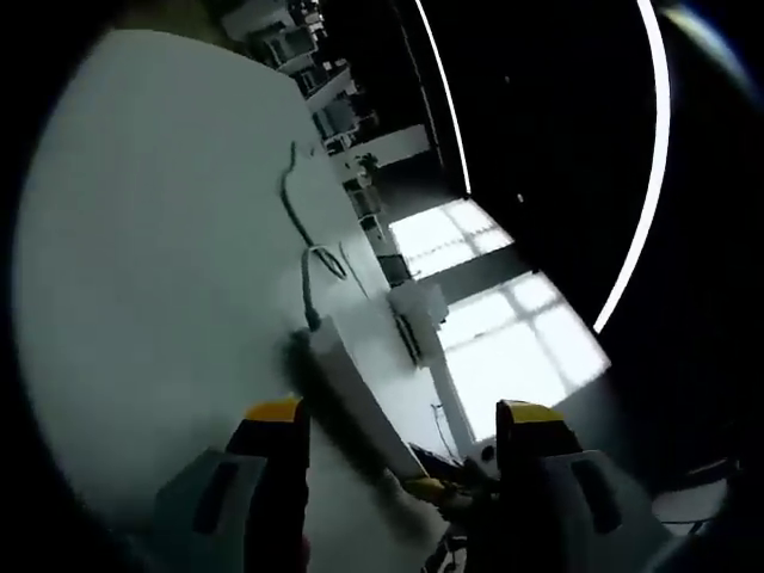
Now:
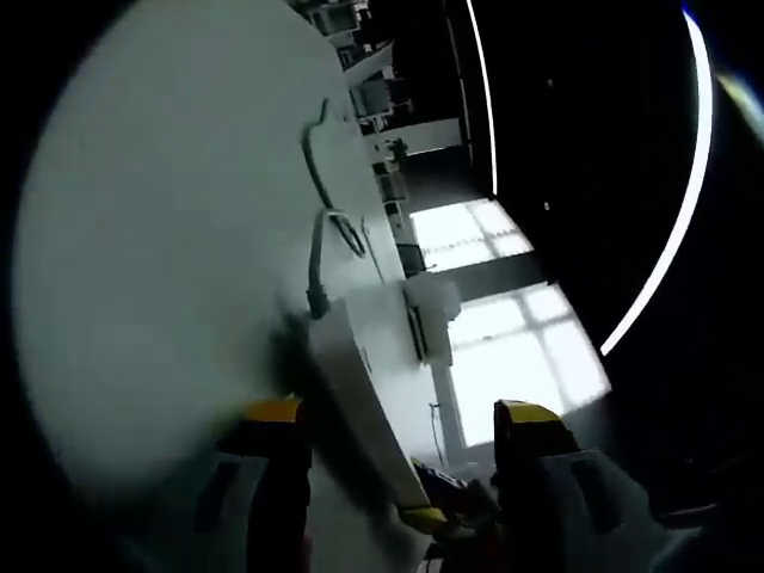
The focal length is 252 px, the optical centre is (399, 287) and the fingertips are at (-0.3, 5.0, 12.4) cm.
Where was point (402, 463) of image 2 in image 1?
[401, 445]
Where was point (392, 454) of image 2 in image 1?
[391, 438]
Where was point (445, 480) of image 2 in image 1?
[442, 460]
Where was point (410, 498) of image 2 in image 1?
[409, 470]
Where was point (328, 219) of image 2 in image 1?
[311, 254]
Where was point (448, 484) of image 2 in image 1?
[444, 463]
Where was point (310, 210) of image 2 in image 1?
[293, 247]
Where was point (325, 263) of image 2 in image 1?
[314, 290]
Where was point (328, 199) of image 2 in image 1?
[309, 237]
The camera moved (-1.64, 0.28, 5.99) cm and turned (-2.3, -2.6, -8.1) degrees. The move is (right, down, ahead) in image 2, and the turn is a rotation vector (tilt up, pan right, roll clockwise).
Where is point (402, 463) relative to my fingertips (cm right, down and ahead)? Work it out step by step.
In image 1: (401, 445)
Lens distortion: too large to triangulate
Depth by eye ≈ 14.6 cm
Right of the camera ≈ 0.3 cm
Down from the camera ≈ 12.4 cm
Offset = (right, down, depth) − fingertips = (0.3, 12.4, 14.6) − (-0.3, 5.0, 12.4) = (0.6, 7.4, 2.2) cm
Would the fingertips close on that exact spot? no
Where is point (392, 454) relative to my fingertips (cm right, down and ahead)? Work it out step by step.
In image 1: (391, 438)
Lens distortion: too large to triangulate
Depth by eye ≈ 14.1 cm
Right of the camera ≈ -0.5 cm
Down from the camera ≈ 11.1 cm
Offset = (right, down, depth) − fingertips = (-0.5, 11.1, 14.1) − (-0.3, 5.0, 12.4) = (-0.2, 6.1, 1.7) cm
Would the fingertips close on that exact spot? no
